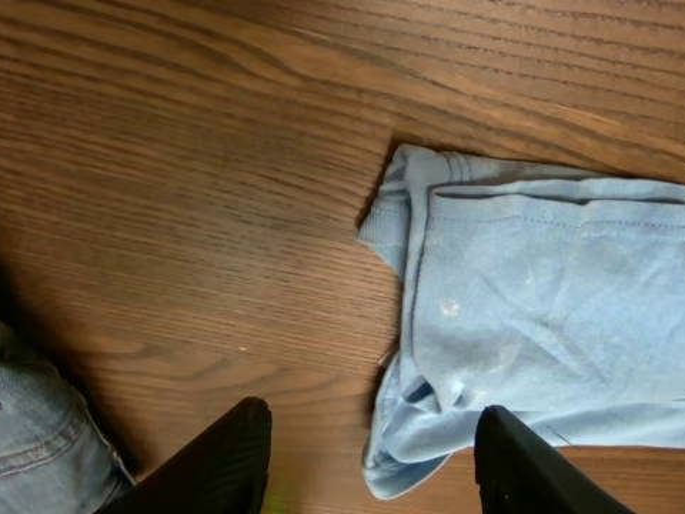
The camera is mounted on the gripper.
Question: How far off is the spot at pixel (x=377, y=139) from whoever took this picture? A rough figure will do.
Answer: About 18 centimetres

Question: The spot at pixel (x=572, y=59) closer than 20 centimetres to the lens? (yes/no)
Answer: Yes

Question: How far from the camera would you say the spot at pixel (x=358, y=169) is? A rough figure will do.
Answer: About 19 centimetres

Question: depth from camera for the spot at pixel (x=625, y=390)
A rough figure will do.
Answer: About 25 centimetres

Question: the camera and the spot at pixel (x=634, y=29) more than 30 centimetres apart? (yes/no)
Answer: No

